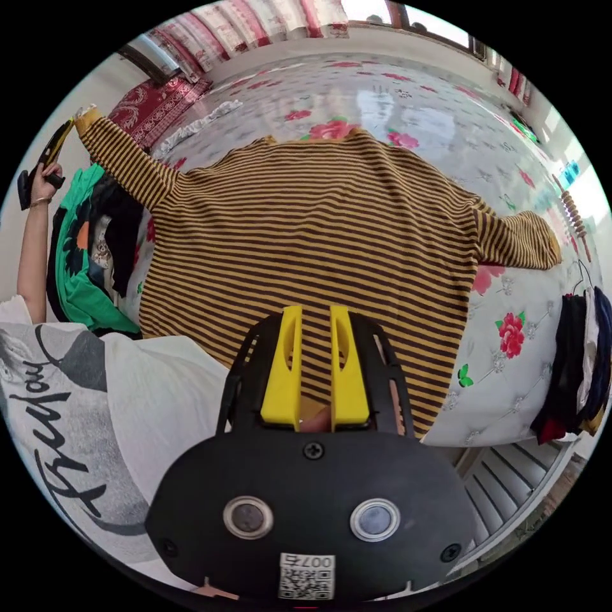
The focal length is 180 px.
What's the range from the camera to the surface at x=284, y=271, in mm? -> 264 millimeters
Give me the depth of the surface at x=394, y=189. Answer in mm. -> 241 millimeters
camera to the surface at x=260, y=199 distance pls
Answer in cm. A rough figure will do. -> 29 centimeters
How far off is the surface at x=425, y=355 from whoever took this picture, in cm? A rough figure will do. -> 21 centimeters
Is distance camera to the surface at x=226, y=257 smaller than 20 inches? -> yes
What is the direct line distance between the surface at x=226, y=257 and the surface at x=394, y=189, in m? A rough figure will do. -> 0.32 meters
